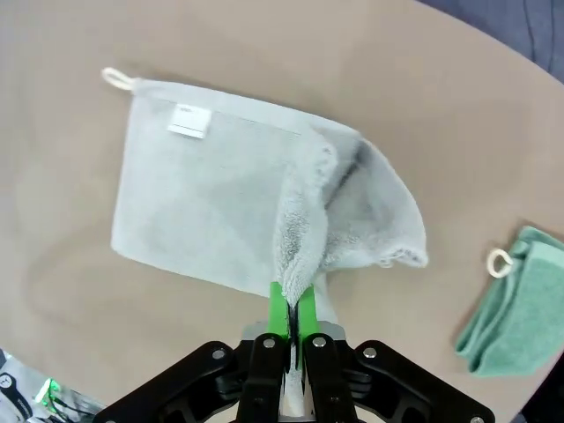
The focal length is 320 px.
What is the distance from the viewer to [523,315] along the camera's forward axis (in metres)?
0.28

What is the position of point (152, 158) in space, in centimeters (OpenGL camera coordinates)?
(-11.9, 5.4, -27.1)

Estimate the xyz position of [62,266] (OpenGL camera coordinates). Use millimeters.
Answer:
(-260, -58, -312)

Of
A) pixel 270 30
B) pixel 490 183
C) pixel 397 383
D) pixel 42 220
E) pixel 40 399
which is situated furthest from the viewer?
pixel 40 399

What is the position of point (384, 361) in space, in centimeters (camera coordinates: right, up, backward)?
(3.2, -4.5, -9.0)

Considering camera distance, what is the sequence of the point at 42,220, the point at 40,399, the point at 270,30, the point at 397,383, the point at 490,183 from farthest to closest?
the point at 40,399, the point at 42,220, the point at 490,183, the point at 270,30, the point at 397,383

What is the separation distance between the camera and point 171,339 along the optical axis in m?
0.33

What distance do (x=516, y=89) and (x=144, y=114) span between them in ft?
1.18

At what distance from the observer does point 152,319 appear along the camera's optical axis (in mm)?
325

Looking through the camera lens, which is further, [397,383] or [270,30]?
[270,30]

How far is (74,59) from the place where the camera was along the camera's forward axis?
9.52 inches

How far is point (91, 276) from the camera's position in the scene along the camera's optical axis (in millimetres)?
313

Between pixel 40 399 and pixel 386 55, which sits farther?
pixel 40 399

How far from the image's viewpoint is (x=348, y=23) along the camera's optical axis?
0.763 feet

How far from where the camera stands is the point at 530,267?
267mm

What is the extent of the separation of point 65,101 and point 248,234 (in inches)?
9.12

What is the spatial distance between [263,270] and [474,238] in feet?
0.71

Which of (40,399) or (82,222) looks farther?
(40,399)

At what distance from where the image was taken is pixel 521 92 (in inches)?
9.43

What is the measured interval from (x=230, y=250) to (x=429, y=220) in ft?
0.62

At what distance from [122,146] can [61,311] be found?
243 millimetres

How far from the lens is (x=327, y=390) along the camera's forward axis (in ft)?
0.26

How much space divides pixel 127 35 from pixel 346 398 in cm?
31.4
